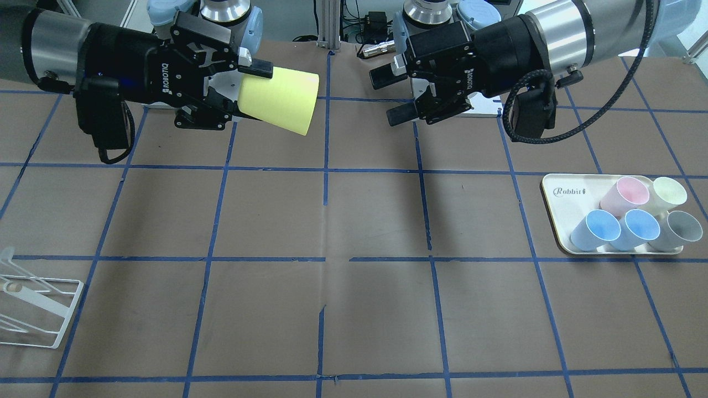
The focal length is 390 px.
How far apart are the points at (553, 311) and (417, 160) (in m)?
0.465
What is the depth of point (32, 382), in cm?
70.1
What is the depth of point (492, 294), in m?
0.831
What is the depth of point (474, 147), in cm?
103.2
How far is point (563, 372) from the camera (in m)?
0.762
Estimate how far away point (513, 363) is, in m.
0.765
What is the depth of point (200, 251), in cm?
84.7
